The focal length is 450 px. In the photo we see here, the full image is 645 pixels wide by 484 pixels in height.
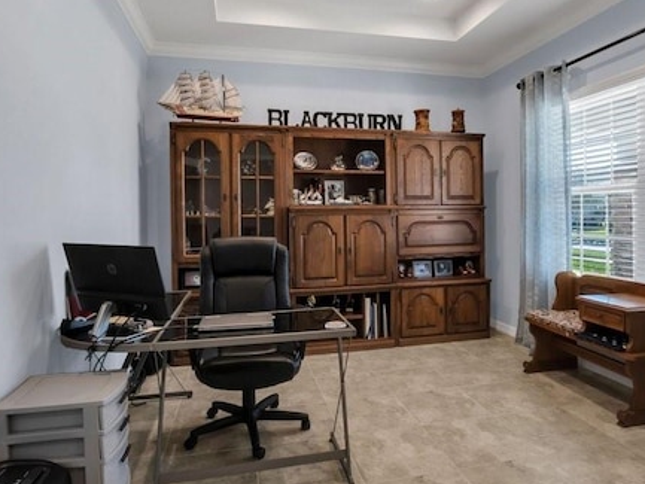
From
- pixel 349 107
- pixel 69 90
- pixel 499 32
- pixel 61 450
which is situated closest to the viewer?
pixel 61 450

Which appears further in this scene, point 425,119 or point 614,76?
point 425,119

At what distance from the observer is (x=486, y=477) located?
82.4 inches

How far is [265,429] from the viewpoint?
105 inches

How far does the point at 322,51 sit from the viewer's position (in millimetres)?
4207

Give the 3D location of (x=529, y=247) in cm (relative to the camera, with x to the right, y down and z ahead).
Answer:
(181, 5, 380)

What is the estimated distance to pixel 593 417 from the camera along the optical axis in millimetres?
2612

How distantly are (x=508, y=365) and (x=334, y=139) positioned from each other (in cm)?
250

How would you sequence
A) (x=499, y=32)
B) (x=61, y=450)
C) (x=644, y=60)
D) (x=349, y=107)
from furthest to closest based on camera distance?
(x=349, y=107), (x=499, y=32), (x=644, y=60), (x=61, y=450)

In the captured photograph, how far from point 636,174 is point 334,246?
94.4 inches

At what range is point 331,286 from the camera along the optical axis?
405cm

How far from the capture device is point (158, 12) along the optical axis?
3.41 metres

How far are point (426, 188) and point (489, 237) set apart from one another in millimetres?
1049

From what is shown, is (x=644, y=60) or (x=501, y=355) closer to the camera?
(x=644, y=60)

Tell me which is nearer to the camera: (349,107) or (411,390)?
(411,390)

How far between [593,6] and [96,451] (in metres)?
3.95

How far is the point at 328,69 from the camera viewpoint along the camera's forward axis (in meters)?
4.35

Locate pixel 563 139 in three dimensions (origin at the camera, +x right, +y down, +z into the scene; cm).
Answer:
(193, -82, 340)

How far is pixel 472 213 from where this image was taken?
4285 mm

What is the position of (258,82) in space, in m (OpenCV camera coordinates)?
(-0.60, -1.52, 4.24)

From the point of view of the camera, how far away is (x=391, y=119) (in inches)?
173

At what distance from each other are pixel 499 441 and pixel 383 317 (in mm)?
1879

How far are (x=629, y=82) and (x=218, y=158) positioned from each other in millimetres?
3192
